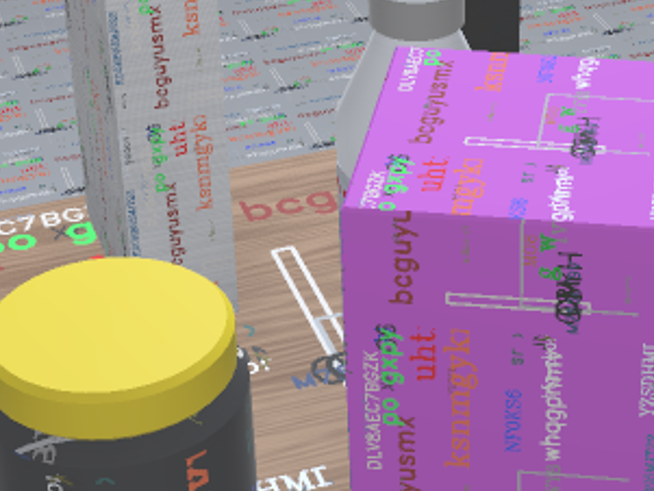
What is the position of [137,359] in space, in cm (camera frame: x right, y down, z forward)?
(-4.8, 2.9, 55.7)

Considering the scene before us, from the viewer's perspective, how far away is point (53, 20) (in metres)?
2.96

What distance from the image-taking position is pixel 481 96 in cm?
47.7

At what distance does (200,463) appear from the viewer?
563mm

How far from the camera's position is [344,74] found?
2.80 metres

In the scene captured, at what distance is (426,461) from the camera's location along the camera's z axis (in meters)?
0.47

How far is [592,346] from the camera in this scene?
0.45 metres

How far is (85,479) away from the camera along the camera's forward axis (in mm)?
555

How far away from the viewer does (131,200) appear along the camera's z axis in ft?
2.47

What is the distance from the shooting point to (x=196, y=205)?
76.1cm
